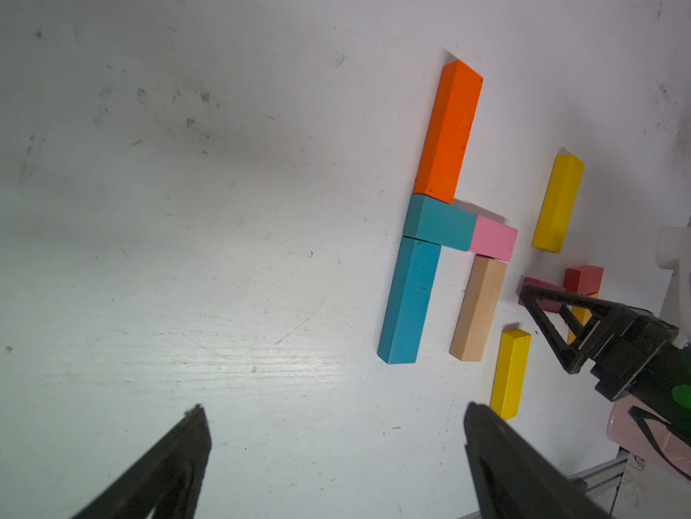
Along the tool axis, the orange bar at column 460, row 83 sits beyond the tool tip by 170 mm.
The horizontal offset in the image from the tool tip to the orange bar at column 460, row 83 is 83 mm to the right.
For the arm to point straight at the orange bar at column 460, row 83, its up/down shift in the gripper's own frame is 97 mm up.
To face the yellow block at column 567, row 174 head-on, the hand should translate 225 mm to the right and 25 mm up.
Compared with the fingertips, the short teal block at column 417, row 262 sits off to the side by 55 mm to the right.
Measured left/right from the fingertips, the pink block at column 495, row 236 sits 132 mm to the right.
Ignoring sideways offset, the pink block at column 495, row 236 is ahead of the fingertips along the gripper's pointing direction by 168 mm.
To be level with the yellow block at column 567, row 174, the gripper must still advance 231 mm.
